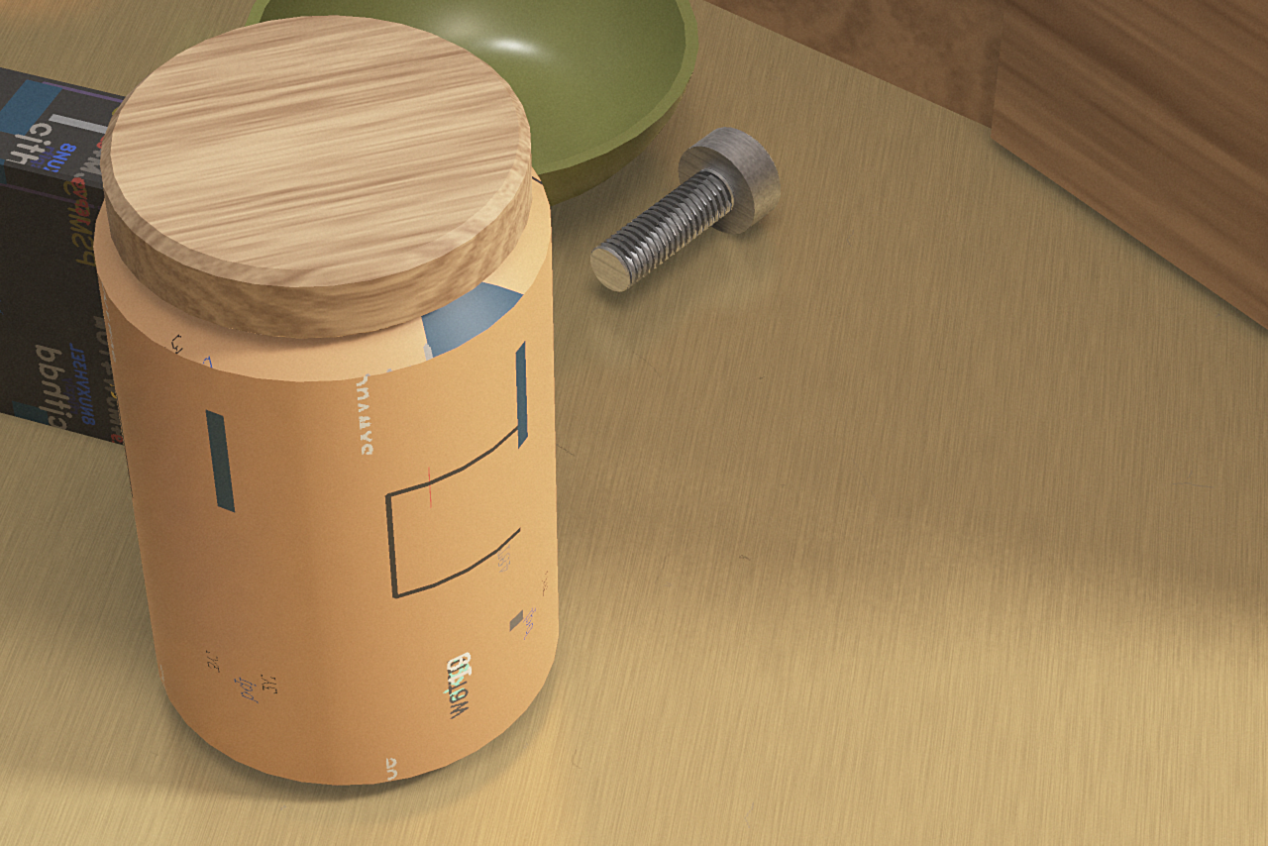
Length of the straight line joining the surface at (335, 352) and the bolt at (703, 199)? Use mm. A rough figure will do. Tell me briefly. Roughly 198 mm in a straight line.
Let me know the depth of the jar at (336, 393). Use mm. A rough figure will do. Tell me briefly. About 511 mm.
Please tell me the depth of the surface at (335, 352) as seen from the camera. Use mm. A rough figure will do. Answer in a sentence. The surface at (335, 352) sits about 509 mm away.
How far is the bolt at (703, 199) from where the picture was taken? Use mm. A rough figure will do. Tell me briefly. Roughly 692 mm from the viewpoint.
